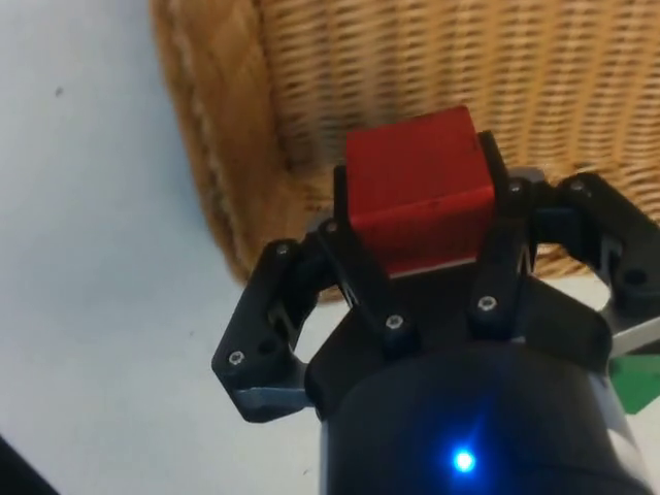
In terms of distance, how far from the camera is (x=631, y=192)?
333mm

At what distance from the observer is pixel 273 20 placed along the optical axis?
0.861 ft

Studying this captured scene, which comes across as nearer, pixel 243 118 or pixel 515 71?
pixel 243 118

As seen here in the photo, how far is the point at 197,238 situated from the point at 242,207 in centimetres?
9.3

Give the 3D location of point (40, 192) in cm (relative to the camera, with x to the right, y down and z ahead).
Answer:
(-15.3, -3.5, 33.3)

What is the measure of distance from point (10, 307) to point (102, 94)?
172 millimetres

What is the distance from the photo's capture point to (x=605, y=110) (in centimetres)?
30.7

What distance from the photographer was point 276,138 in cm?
30.2

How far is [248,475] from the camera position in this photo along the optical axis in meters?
0.57

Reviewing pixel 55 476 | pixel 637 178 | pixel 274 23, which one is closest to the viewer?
pixel 274 23

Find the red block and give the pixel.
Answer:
(418, 186)

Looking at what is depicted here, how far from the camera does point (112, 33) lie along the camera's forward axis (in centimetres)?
27.6

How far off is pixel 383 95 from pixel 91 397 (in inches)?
12.69

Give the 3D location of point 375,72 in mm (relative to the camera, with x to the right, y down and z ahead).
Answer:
(20, -83, 281)

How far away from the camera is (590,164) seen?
331 millimetres

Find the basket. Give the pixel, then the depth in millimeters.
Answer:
(237, 196), 273 millimeters

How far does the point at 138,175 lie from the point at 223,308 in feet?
0.37

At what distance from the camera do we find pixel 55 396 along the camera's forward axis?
46.3 centimetres

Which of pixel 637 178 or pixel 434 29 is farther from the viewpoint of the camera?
pixel 637 178
